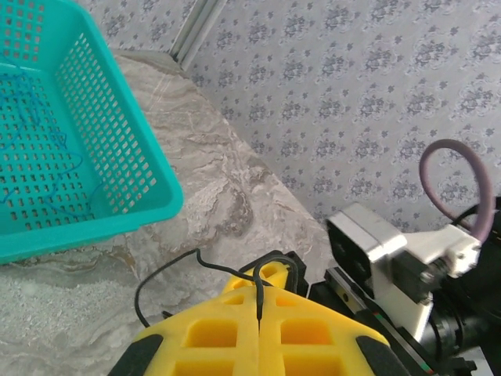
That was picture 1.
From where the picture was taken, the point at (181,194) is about 32 cm away.
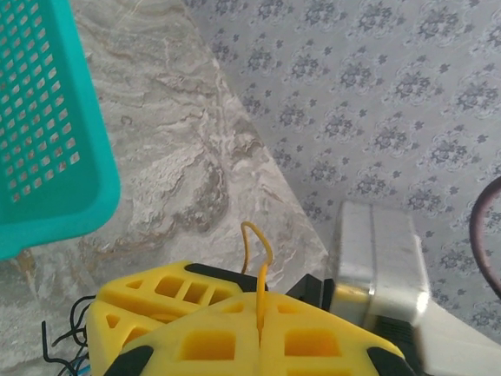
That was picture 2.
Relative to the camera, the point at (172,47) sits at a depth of 48 cm.
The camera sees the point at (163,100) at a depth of 43 cm.
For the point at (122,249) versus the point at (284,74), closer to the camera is the point at (122,249).
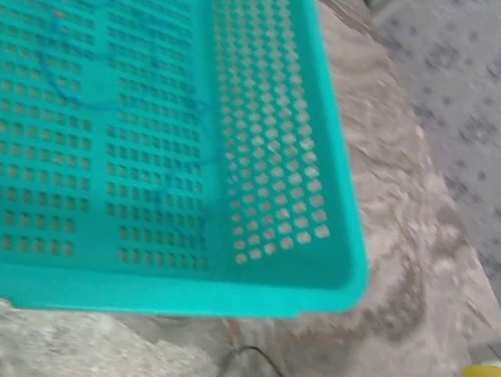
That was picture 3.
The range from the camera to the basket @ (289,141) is 34 cm.
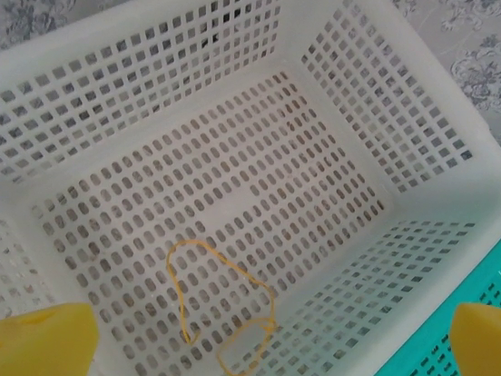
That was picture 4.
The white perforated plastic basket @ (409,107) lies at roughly 29 cm from the camera.
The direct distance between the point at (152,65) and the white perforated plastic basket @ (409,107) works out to 21 cm.
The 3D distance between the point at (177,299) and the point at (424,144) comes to 24 cm.
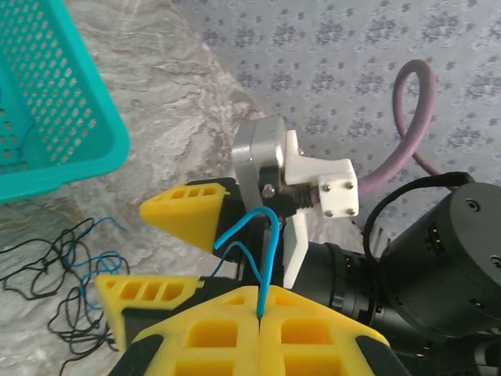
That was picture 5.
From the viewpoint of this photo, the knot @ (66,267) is 27 cm away.
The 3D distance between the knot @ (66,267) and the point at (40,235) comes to 4 cm.
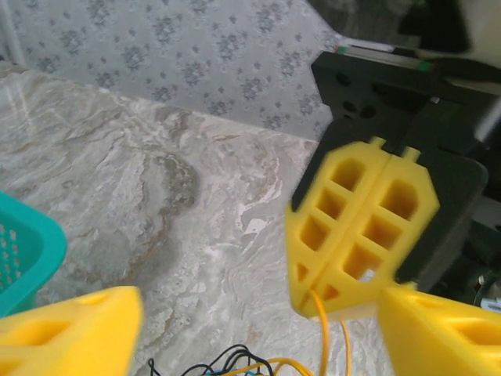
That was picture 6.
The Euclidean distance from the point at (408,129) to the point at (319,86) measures 5 cm.
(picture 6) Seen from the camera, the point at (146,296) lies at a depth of 29 cm.
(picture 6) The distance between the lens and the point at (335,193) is 10 cm.
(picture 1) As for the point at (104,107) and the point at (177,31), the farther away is the point at (177,31).
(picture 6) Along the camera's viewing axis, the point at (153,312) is 28 cm out.
